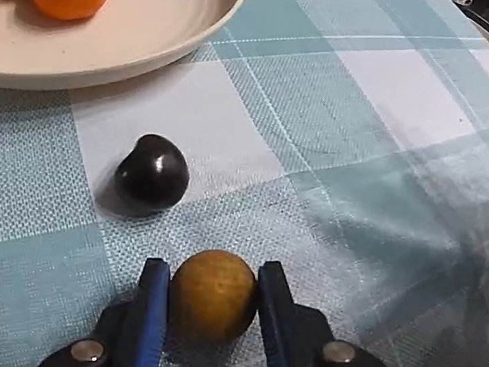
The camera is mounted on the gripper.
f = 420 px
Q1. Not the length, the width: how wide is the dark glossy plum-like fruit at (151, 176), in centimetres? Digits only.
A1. 2.3

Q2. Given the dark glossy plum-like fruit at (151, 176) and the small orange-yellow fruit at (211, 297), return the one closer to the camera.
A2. small orange-yellow fruit

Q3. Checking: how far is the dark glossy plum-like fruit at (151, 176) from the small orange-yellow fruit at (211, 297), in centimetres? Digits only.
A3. 4.6

